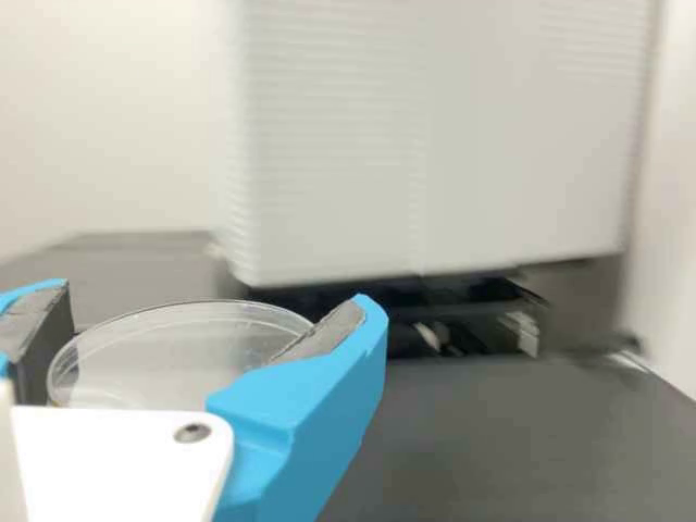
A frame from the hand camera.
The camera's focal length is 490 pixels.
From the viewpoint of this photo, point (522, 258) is 37 centimetres away.
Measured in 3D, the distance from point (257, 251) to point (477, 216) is 16 centimetres.
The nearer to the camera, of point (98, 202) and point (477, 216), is point (477, 216).
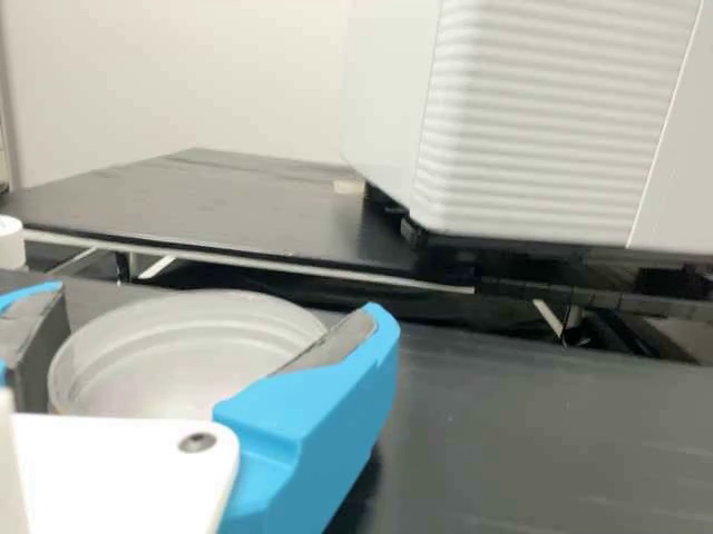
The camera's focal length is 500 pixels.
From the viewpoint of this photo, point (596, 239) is 30 centimetres away.
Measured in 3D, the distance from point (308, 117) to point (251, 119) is 10 centimetres.
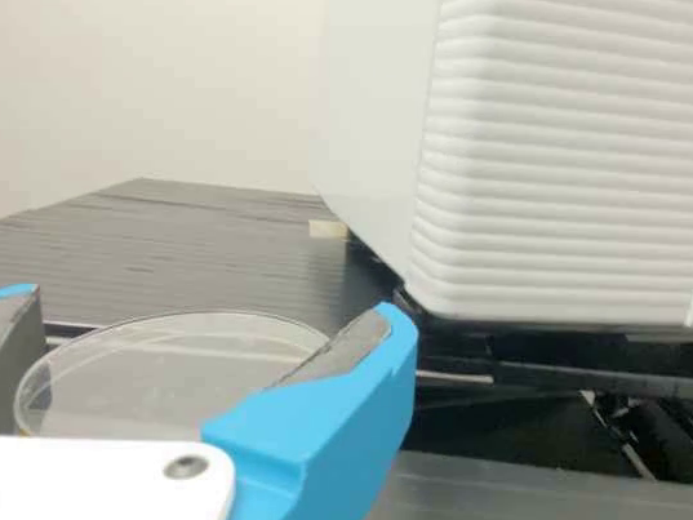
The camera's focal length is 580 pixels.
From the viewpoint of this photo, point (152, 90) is 90 centimetres away.
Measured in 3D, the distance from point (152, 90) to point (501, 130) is 78 centimetres.
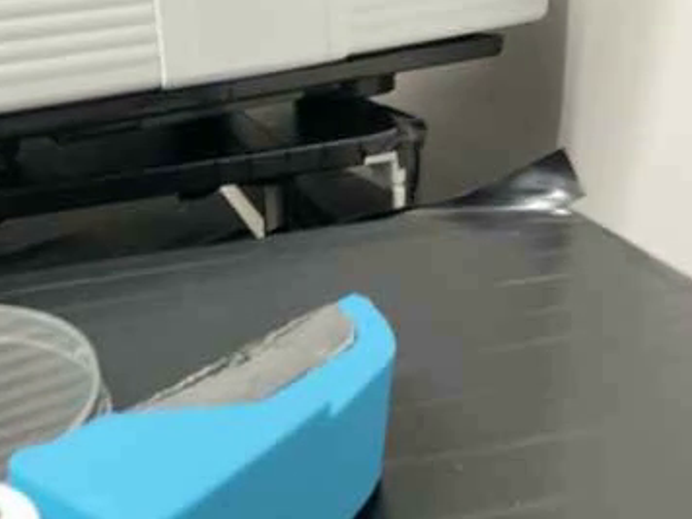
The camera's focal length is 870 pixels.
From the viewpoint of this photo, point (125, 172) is 36 centimetres away.
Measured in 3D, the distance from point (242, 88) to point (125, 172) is 7 centimetres.
